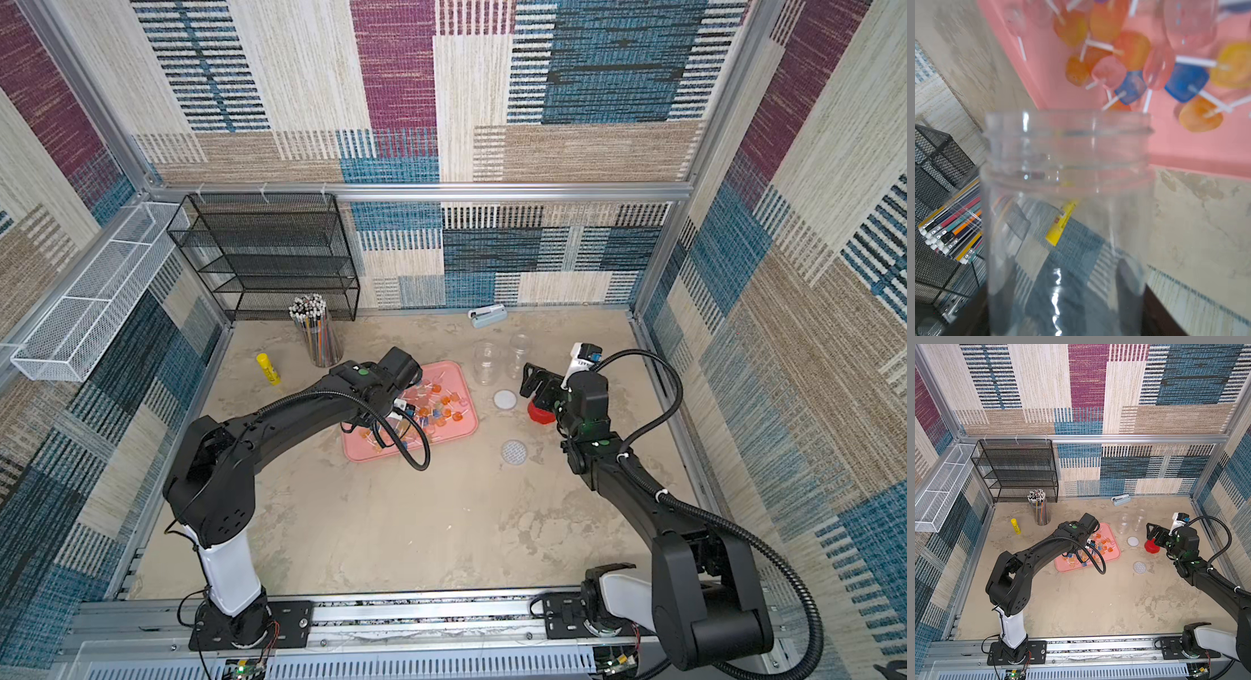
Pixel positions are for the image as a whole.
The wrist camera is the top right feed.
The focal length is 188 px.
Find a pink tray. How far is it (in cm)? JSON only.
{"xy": [1214, 151], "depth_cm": 13.9}
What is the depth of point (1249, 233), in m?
0.19
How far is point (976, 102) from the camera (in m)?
0.33
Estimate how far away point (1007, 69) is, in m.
0.22
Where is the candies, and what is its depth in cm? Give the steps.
Pixel: (1182, 81)
Endpoints: (1171, 75), (1201, 89)
Span in pixels = sqrt((1201 - 1171)**2 + (89 - 75)**2) = 33 px
Actual span ~ 1.9 cm
Depth = focal length * actual span / span in pixels = 188 * 1.9 / 33 = 10.8 cm
